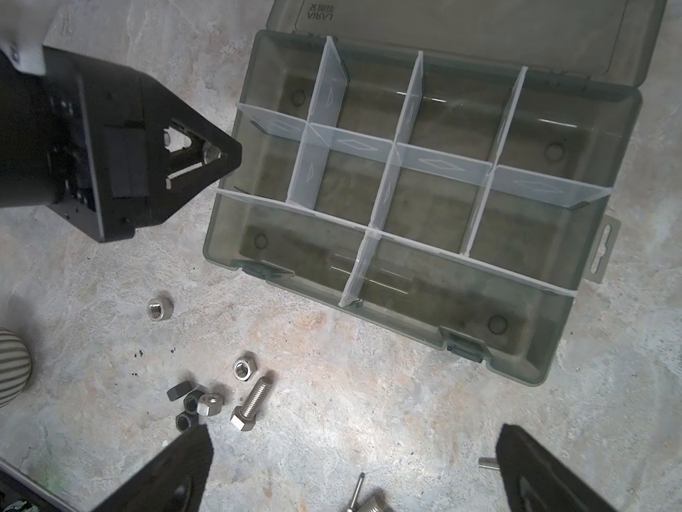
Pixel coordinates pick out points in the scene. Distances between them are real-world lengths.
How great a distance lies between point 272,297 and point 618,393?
315mm

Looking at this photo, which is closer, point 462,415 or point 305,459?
point 462,415

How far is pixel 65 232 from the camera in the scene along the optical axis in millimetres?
404

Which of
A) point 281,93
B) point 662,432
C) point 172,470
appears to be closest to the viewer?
point 172,470

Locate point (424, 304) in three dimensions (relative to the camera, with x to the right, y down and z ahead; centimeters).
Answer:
(7.7, 4.3, 26.5)

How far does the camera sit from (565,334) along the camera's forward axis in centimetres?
23.2

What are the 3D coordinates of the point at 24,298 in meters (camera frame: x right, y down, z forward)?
(-0.438, 0.054, 0.422)

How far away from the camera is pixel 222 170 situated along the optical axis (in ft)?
0.624

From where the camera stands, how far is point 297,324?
303 millimetres

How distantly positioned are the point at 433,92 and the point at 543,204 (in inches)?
5.25

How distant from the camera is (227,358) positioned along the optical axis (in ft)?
1.066

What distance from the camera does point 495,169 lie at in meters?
0.207

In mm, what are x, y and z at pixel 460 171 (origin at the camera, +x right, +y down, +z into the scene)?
(97, -62, 237)

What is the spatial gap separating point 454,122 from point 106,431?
52.0 cm

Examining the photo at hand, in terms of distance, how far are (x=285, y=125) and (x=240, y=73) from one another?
11.0cm

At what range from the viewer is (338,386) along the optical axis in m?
0.287

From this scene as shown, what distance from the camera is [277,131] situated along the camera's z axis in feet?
0.997

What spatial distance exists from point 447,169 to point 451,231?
5.1cm

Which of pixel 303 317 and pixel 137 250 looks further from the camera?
pixel 137 250

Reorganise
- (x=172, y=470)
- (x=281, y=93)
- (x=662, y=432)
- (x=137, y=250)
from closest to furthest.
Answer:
1. (x=172, y=470)
2. (x=662, y=432)
3. (x=281, y=93)
4. (x=137, y=250)

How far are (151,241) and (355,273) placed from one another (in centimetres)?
27.3

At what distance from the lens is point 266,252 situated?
0.314 m

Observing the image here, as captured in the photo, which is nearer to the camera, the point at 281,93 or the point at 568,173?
the point at 568,173
